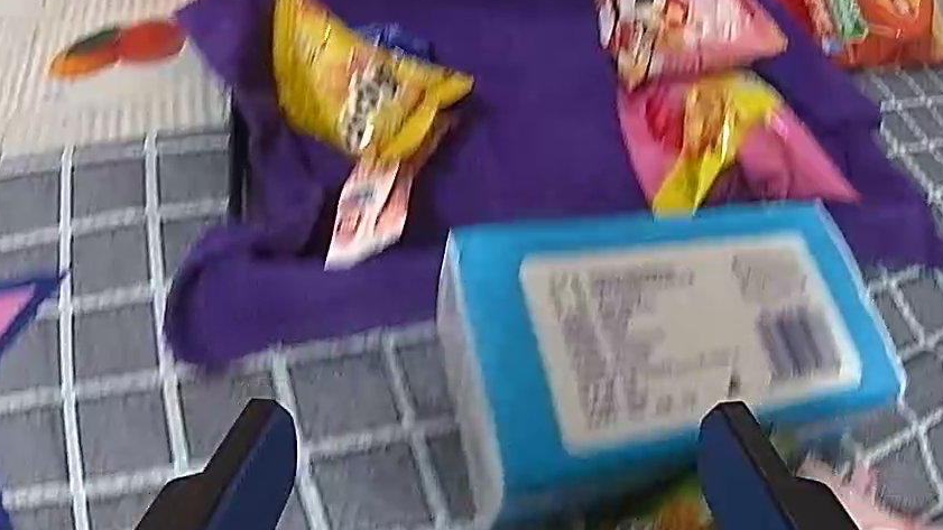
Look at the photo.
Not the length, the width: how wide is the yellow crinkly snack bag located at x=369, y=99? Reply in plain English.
That'd be about 4 centimetres.
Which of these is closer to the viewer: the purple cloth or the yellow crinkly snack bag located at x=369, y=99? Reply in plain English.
The yellow crinkly snack bag is closer.
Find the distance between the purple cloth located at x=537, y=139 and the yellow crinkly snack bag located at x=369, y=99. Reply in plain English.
Straight line: 10 centimetres.
